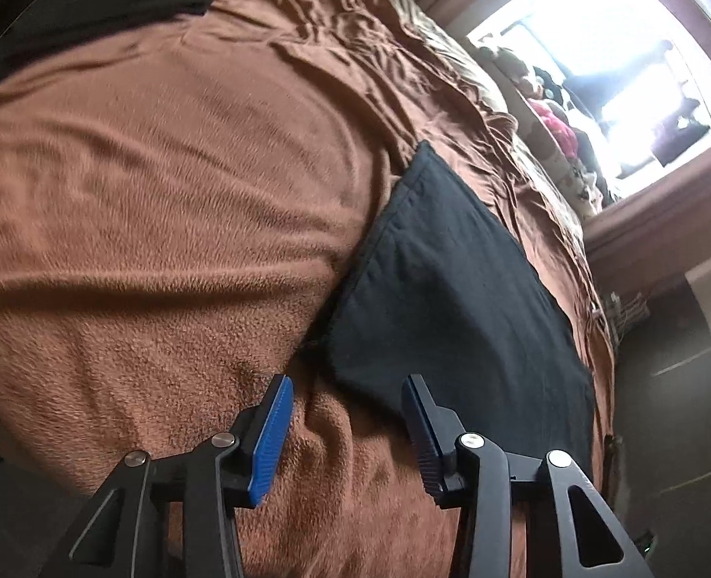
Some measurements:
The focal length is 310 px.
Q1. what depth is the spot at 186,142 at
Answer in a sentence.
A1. Its depth is about 14.4 centimeters.

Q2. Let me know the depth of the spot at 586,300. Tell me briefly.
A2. Estimated at 64.7 centimeters.

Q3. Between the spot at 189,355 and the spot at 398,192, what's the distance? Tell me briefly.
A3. Close to 19.8 centimeters.

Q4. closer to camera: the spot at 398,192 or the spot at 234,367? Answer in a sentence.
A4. The spot at 234,367 is nearer the lens.

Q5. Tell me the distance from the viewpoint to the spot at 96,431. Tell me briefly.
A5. 6.8 centimeters, roughly.

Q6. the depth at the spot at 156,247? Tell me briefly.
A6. Looks like 11.1 centimeters.

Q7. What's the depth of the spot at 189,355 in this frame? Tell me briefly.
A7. Approximately 10.4 centimeters.

